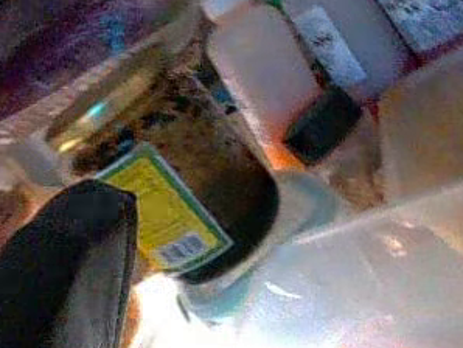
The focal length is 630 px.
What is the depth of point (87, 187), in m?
0.095
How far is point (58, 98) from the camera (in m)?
0.286
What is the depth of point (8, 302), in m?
0.065
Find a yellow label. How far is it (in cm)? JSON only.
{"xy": [179, 238], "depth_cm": 24.4}
